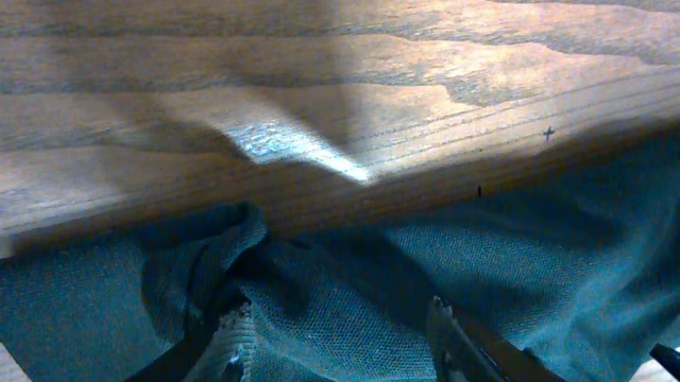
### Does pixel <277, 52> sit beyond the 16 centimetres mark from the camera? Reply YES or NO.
NO

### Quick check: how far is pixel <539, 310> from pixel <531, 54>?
9.8 centimetres

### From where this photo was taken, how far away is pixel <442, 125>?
12.9 centimetres

